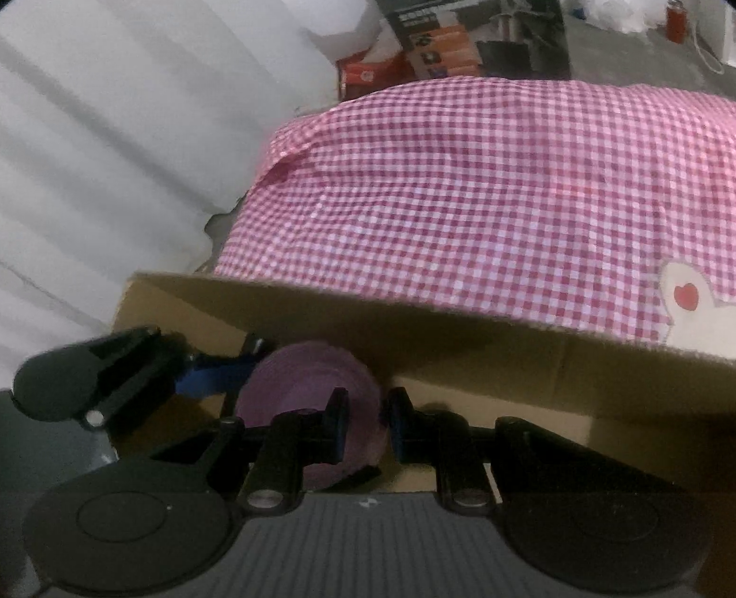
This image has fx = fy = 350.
**Is it point (127, 124) or point (628, 320) that's closer to the camera?**
point (628, 320)

**Estimate how far from the lens point (525, 111) is.**
The depth is 19.0 centimetres.

**Estimate the distance that separates point (588, 324) and point (525, 111).**
I get 14.0 centimetres.

**Let me check the distance from point (307, 37) to point (301, 105).**
I'd say 30.6 centimetres.

**If you measured straight from point (127, 124) to point (628, 320) with a ruler, what would you get?**
Estimated: 112.1 centimetres.

**What's the range from the camera to point (551, 190)?**
It's about 18.6 centimetres away.

**I need the depth offset of point (301, 105) relative to point (307, 37), please.**
28.1 centimetres more distance.

**What's the camera depth reading for point (588, 324)?**
I'd estimate 15.0 centimetres.

